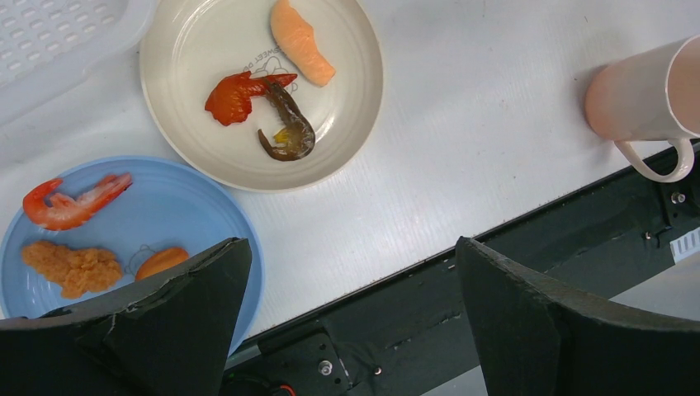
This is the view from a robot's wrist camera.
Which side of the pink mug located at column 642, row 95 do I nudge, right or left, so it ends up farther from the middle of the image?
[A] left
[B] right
A
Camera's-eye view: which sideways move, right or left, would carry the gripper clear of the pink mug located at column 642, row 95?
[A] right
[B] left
B
